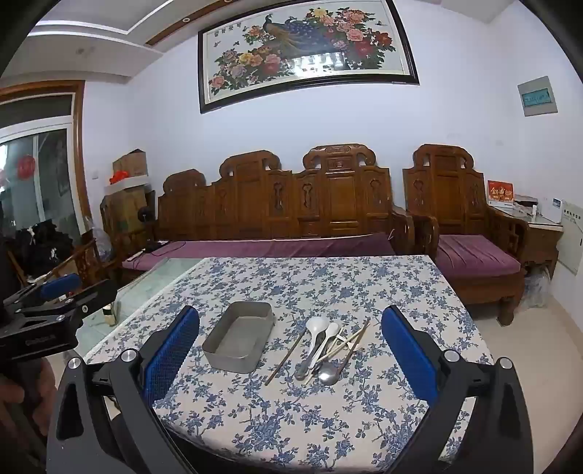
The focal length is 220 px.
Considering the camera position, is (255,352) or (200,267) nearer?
(255,352)

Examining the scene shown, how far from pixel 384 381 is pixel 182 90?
8.199 feet

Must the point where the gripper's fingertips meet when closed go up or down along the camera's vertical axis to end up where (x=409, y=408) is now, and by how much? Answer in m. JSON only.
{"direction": "down", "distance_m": 0.257}

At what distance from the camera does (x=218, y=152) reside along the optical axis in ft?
5.729

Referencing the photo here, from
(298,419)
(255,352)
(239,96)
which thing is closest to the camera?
(298,419)

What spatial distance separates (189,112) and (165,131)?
0.348m

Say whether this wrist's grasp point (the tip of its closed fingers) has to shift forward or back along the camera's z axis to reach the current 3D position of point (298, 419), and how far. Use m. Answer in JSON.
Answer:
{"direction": "forward", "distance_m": 0.184}

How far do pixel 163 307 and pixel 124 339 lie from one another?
19.7cm

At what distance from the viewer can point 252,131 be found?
162.0 cm

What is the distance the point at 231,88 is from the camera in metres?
1.512

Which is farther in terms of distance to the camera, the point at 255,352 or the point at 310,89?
the point at 310,89

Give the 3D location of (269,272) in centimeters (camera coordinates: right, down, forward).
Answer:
(-8.5, 10.6, 89.9)

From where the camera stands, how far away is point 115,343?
495mm

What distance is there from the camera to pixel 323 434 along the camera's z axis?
0.276 m

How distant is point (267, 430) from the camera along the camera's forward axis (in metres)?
0.293

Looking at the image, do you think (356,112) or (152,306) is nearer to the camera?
(152,306)

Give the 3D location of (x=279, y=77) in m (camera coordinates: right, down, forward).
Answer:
(-0.087, -1.330, 1.403)

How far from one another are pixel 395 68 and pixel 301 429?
78.88 inches

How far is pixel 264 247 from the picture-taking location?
4.965 feet

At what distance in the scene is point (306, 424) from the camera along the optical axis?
0.984 feet

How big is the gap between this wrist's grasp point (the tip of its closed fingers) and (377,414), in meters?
0.344

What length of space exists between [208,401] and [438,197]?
5.579ft

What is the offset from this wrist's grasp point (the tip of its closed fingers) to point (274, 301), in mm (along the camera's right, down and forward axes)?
(-52, 139, 566)

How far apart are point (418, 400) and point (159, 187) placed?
253.9 centimetres

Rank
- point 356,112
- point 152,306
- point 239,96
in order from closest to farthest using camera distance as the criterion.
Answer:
1. point 152,306
2. point 356,112
3. point 239,96

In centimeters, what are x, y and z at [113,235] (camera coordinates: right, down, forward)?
(-168.9, -10.3, 165.2)

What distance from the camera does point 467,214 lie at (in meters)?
1.257
